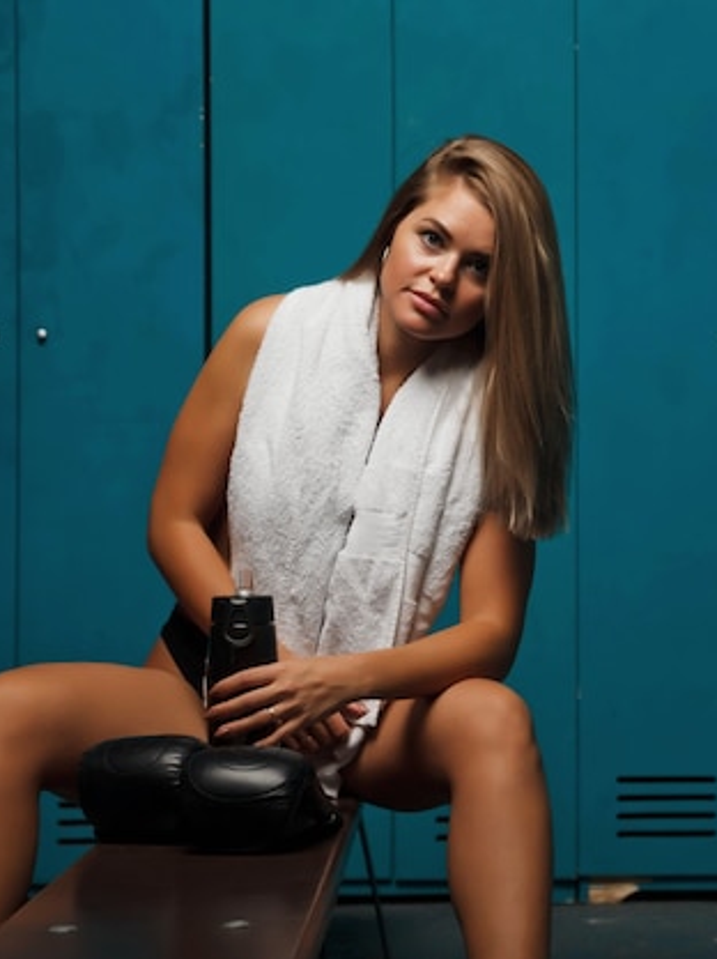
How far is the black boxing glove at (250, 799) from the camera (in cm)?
142.8
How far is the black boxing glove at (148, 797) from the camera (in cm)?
144.3
